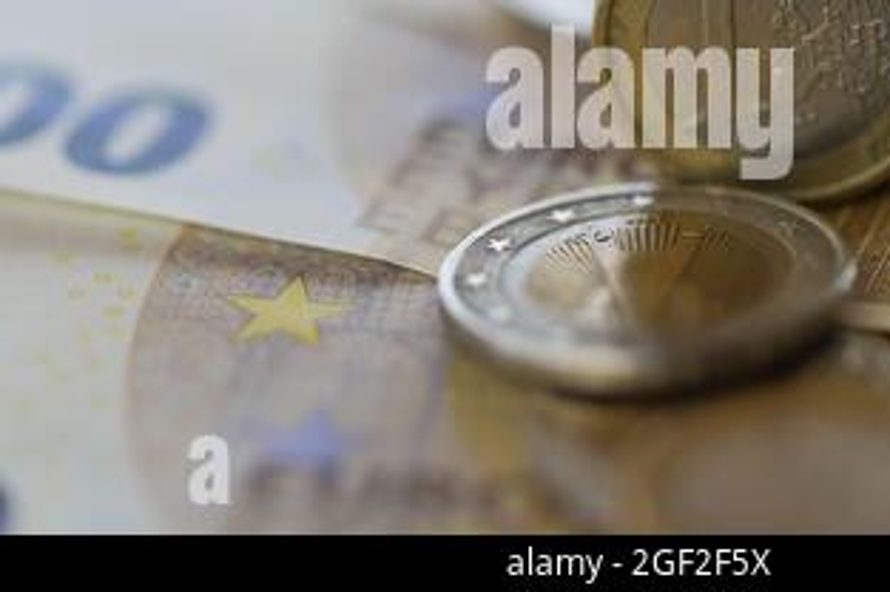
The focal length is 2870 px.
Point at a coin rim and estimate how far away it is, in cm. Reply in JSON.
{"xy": [644, 362], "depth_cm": 17.8}
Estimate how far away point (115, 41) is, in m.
0.24
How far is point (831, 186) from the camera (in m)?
0.20
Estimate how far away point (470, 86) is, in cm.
22.9
